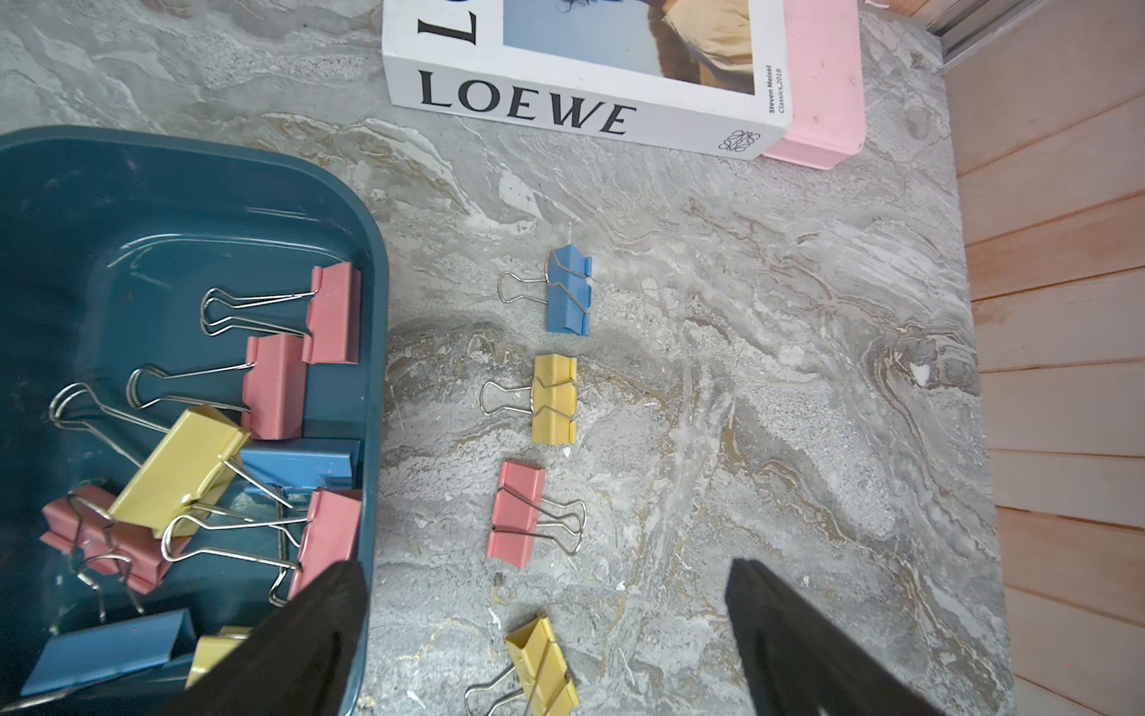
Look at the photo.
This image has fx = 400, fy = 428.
Should a gripper that must stay clear of the pink clip at (336, 281) avoid moving right from the blue clip at (105, 652), as seen by the camera?
=> yes
Cutting away the image from the bottom up, is the blue clip at (105, 652) gone before the pink clip at (336, 281)?
=> yes
To pan the camera from the pink clip at (336, 281) toward the blue clip at (105, 652), which way should it not turn, left or right?
=> right
